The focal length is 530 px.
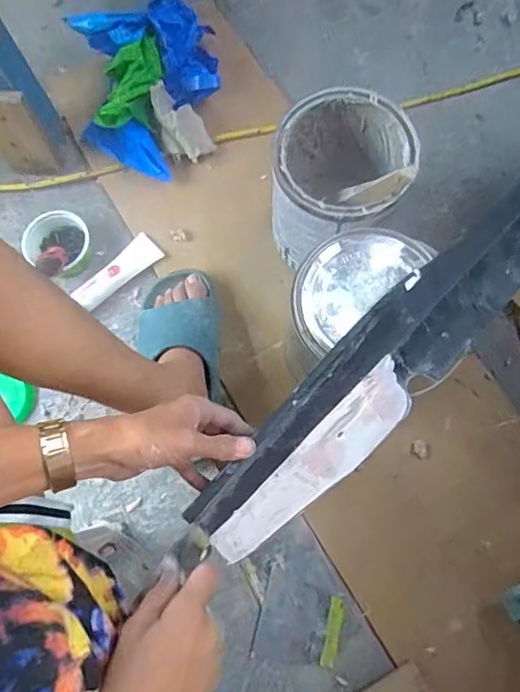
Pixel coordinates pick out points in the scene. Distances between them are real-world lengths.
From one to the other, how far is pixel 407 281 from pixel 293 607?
0.427 m

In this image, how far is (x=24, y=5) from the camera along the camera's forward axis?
3.114 feet

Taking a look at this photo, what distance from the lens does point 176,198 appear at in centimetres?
83.1

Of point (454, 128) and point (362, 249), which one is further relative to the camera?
point (454, 128)

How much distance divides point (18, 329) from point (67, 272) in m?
0.350

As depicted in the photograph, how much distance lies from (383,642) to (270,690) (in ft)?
0.483

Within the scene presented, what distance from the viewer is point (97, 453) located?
1.344 ft

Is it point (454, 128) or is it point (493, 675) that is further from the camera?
point (454, 128)

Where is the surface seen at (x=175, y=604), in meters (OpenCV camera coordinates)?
(-0.060, 0.183, 0.377)

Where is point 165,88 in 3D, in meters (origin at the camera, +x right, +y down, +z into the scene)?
(-0.142, -0.387, 0.802)

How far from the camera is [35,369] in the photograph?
0.489 m

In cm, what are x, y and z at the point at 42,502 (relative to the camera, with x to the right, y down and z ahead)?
(-18.6, 13.4, 45.7)

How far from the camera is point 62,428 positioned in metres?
0.401

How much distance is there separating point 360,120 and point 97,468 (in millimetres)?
513

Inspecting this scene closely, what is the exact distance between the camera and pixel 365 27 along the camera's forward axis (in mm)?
887

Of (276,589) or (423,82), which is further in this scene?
(423,82)

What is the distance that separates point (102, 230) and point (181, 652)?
2.122 ft

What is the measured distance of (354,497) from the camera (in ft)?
2.284

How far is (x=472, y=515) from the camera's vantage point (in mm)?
686

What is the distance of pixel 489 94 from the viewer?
0.848 m

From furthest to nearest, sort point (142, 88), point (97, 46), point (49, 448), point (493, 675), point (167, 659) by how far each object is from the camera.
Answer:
1. point (97, 46)
2. point (142, 88)
3. point (493, 675)
4. point (49, 448)
5. point (167, 659)

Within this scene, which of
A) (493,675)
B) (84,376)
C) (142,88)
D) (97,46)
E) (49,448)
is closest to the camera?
(49,448)

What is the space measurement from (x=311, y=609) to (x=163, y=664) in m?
0.362
